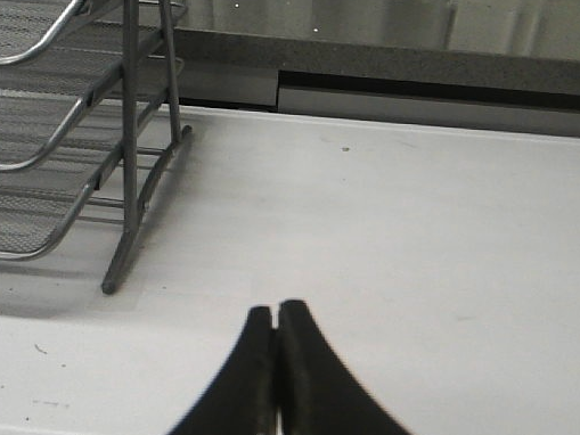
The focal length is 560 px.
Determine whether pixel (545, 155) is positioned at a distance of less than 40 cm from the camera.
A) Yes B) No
B
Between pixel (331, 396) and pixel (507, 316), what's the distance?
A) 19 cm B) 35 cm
B
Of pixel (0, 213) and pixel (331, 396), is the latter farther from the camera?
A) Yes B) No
B
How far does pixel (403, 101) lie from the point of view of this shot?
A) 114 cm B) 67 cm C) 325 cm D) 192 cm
B
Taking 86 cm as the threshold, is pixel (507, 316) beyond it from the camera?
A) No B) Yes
A
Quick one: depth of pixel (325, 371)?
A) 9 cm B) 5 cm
A
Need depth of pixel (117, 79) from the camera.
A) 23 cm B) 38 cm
B
